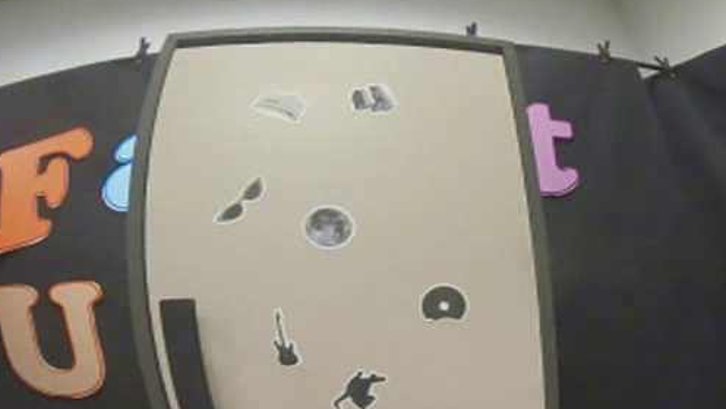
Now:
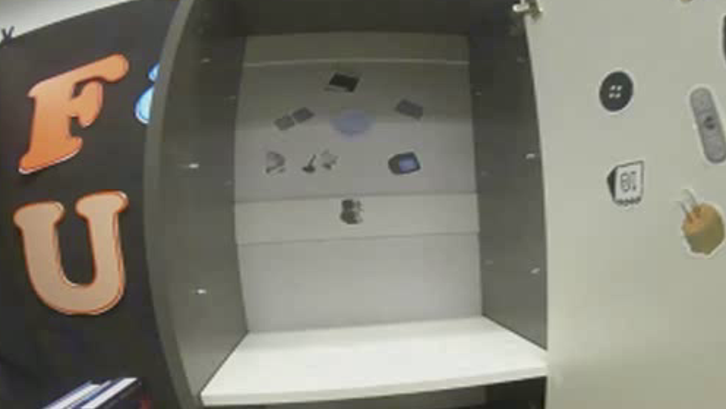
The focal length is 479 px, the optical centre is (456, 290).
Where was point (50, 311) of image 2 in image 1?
[32, 392]
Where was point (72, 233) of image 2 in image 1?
[48, 319]
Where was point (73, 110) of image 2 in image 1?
[40, 189]
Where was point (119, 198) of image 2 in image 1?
[92, 288]
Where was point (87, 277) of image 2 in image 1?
[66, 362]
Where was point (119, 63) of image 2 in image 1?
[83, 139]
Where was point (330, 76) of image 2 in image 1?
hidden
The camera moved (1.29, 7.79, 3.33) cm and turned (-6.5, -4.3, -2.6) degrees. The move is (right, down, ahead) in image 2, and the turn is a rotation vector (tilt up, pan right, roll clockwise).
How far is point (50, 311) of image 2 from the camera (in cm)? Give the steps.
In image 1: (32, 392)
Lens distortion: too large to triangulate
Estimated depth ≈ 77.7 cm
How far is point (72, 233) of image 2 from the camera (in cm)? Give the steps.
In image 1: (48, 319)
Lens distortion: too large to triangulate
Estimated depth ≈ 77.4 cm
